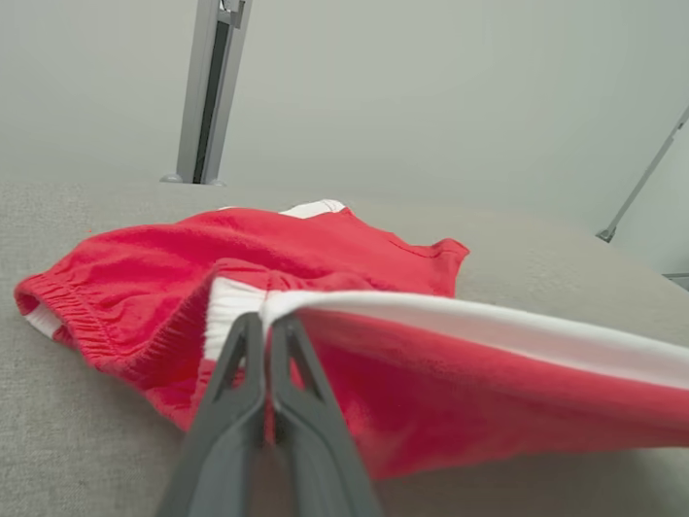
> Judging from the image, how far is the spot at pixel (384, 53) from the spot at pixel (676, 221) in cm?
Around 74.3cm, point to point.
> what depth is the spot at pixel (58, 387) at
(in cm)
Approximately 19.3cm.
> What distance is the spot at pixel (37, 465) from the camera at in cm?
Maybe 16.3cm.
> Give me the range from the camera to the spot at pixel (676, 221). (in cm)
109.3cm from the camera.
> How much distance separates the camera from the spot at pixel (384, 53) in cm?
79.8cm.
